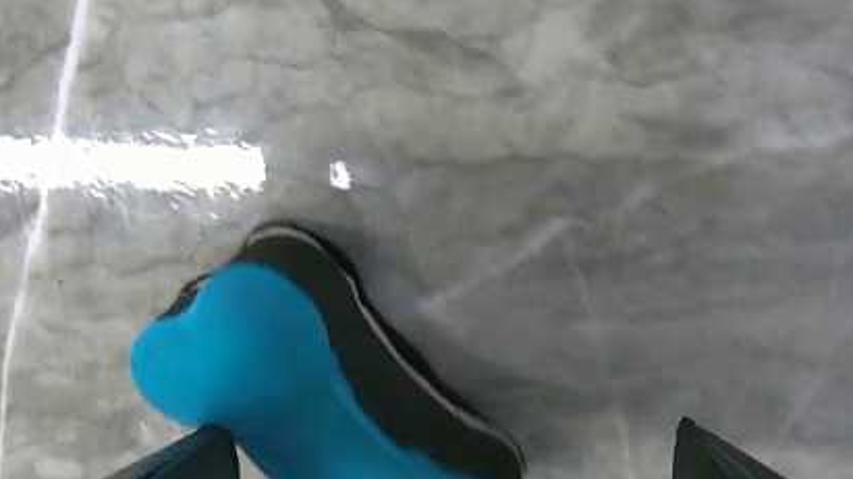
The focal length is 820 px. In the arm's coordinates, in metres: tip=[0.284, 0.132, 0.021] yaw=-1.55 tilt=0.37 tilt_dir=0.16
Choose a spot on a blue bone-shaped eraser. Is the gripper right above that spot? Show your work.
Blue bone-shaped eraser: at (270, 351)
Spot straight below the gripper: (449, 443)
Offset right in the picture ~ -0.026 m
Offset up in the picture ~ 0.025 m
Picture right, in the arm's axes = (cos(yaw), sin(yaw)) = (cos(-1.55), sin(-1.55)) = (0.021, -1.000)
Picture up, in the arm's axes = (-sin(yaw), cos(yaw)) = (1.000, 0.021)
Move = offset right * picture right + offset up * picture up = -0.026 * (0.021, -1.000) + 0.025 * (1.000, 0.021) = (0.024, 0.027) m
Target = tip + move = (0.284, 0.132) + (0.024, 0.027) = (0.308, 0.159) m
Distance to move = sqrt(0.024**2 + 0.027**2) = 0.036 m
Lined up (within 0.02 m)? 0.036 >= 0.02, so no
